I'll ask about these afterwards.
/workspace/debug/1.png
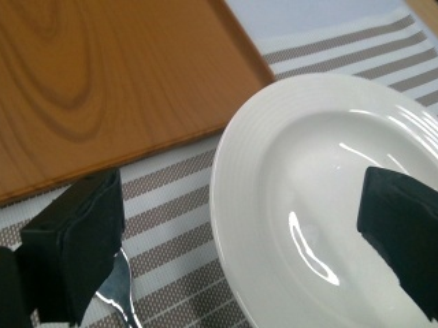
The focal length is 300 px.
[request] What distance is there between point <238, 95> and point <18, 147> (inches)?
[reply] approximately 6.2 inches
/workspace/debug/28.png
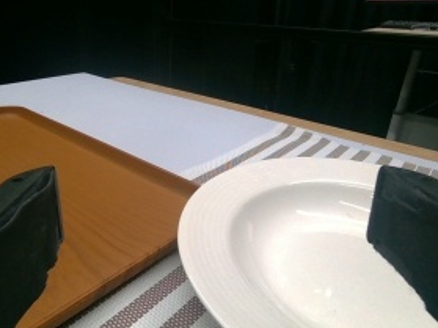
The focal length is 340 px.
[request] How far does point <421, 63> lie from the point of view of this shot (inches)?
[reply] approximately 60.1 inches
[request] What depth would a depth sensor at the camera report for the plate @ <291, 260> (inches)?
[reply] approximately 8.5 inches
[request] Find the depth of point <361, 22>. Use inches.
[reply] approximately 70.5 inches
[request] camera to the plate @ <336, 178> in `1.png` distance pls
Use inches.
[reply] approximately 8.6 inches
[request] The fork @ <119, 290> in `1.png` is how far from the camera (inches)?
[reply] approximately 6.3 inches
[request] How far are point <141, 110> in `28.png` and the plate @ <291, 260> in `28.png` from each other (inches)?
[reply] approximately 13.9 inches
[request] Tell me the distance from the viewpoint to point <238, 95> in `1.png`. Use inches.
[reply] approximately 9.4 inches
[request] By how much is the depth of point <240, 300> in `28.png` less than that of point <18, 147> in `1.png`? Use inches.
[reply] 1.1 inches
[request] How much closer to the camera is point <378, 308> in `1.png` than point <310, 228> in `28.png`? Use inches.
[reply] 2.4 inches
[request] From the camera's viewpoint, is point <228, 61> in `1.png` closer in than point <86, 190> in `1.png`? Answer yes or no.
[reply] no
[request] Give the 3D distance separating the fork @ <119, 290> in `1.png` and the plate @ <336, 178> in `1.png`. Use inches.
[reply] approximately 6.4 inches
